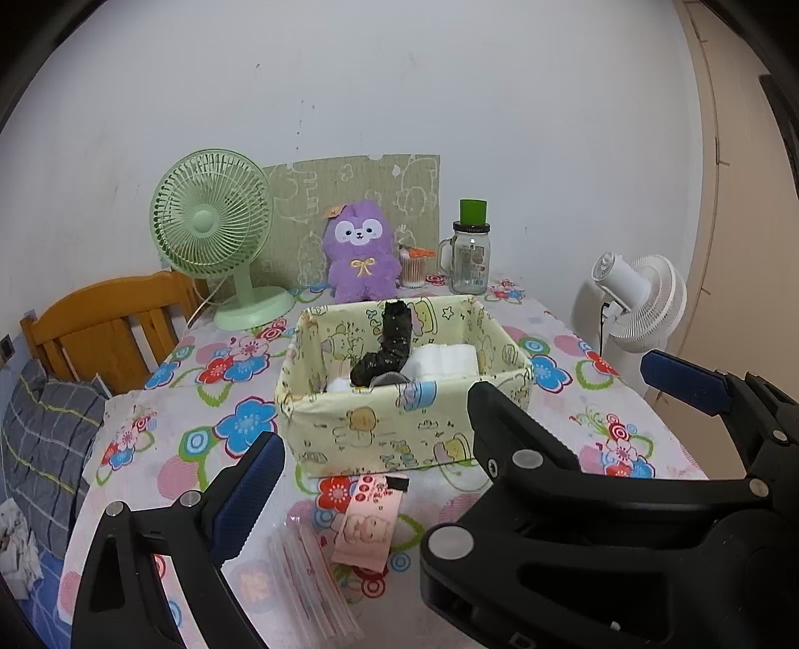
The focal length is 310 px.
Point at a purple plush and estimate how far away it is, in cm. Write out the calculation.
Pixel: (364, 269)
Edges: (329, 257), (391, 247)
Size in the image = sqrt((391 - 329)**2 + (257 - 247)**2) = 63 px
Physical size ~ 12.0 cm
Distance from the camera = focal length * physical size / size in the image = 310 * 12.0 / 63 = 59.0 cm
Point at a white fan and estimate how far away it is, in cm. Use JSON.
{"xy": [644, 291], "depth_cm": 59.3}
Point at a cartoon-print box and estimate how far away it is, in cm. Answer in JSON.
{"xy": [409, 424], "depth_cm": 21.9}
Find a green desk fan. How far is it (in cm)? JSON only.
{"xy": [212, 203], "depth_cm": 34.4}
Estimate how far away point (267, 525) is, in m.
0.206
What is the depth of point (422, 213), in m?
0.630
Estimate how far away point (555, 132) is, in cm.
54.7
